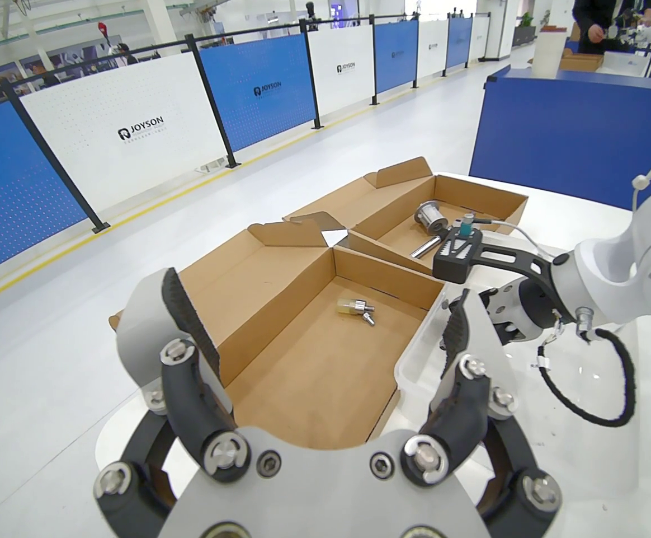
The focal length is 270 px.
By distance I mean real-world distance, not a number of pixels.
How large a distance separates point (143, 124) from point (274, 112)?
1.402m

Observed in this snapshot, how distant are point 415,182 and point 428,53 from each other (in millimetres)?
5352

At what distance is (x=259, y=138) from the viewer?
3.100m

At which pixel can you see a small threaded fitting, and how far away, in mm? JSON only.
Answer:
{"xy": [356, 310], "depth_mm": 428}

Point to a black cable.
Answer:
(630,379)

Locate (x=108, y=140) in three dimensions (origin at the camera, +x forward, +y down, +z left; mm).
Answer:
(2130, -1061, 1789)

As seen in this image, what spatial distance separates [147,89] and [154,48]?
43.6 centimetres

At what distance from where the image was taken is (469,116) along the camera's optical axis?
128.25 inches

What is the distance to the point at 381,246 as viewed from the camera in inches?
18.38

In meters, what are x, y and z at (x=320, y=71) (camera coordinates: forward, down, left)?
(3.304, -2.428, 0.066)

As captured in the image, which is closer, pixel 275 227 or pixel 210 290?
pixel 210 290

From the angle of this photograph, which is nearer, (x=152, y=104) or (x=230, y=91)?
(x=152, y=104)

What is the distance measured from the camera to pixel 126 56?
7.245 feet

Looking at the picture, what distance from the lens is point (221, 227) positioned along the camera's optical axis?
78.72 inches

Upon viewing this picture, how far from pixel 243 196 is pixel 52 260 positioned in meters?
1.609

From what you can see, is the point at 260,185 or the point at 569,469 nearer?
the point at 569,469

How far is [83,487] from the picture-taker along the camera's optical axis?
838 mm

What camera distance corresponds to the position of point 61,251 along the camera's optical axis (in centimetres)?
208.6

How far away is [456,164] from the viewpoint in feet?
7.372
